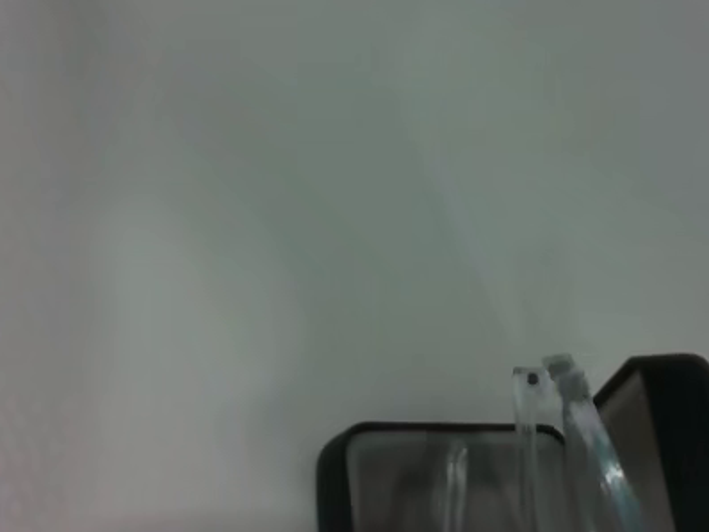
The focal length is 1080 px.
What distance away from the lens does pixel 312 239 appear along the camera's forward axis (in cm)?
26.3

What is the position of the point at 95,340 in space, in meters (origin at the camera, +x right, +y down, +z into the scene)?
(-0.054, 0.016, 0.229)

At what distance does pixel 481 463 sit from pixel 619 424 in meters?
0.05

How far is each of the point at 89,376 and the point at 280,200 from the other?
0.06m

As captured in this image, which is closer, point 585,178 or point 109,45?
point 109,45

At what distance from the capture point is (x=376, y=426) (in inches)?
9.74

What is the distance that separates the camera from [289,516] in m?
0.23

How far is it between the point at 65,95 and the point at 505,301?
12.1 centimetres

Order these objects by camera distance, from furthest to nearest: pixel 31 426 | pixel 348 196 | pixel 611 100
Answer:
pixel 611 100 > pixel 348 196 > pixel 31 426

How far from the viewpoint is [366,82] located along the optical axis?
0.29 meters

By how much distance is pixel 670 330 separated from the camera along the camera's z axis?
1.020 ft

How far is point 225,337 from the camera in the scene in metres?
0.24

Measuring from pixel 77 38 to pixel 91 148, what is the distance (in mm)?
28

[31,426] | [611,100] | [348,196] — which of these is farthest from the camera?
[611,100]

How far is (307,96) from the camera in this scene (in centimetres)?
27.8

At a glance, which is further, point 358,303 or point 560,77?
point 560,77

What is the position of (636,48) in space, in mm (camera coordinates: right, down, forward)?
(92, -71, 349)

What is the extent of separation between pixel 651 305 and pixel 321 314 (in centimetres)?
10.8

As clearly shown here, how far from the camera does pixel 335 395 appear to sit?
0.25 m

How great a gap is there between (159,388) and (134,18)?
3.58 inches

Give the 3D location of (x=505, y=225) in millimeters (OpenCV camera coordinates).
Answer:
(41, -11, 295)

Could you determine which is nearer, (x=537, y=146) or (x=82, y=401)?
(x=82, y=401)

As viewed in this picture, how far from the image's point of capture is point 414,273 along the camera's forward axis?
274 mm
